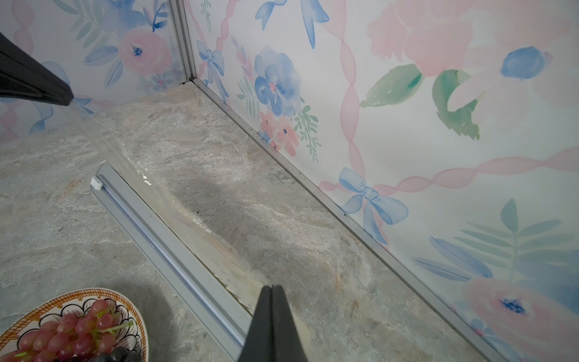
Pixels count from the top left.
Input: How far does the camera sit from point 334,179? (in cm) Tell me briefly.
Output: Depth: 47 centimetres.
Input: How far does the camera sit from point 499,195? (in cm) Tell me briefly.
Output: Depth: 27 centimetres.
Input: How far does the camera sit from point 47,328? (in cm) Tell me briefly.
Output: Depth: 27 centimetres.
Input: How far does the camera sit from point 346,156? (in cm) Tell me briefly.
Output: Depth: 41 centimetres.
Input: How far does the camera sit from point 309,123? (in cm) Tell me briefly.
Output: Depth: 44 centimetres.
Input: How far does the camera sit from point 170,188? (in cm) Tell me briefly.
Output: Depth: 45 centimetres.
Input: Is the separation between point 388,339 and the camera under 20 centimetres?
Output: no
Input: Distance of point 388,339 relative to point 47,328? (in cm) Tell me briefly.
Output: Estimated: 51 centimetres.
